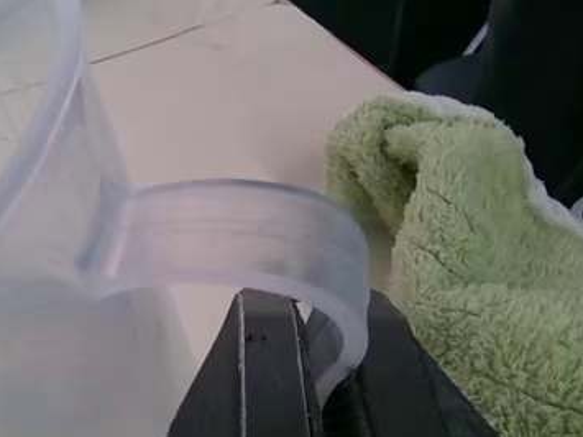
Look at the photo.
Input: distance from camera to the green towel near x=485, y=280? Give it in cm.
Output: The camera is 15.2 cm from the green towel near x=485, y=280.
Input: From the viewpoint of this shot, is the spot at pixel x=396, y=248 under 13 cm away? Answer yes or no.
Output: no
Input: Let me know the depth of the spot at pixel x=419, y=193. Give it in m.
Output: It's roughly 0.169 m from the lens.
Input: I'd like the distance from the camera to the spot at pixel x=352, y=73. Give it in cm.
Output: The spot at pixel x=352, y=73 sits about 28.5 cm away.
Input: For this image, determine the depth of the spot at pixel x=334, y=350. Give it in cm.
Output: Maybe 7.2 cm.
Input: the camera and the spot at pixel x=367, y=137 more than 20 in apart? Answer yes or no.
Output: no
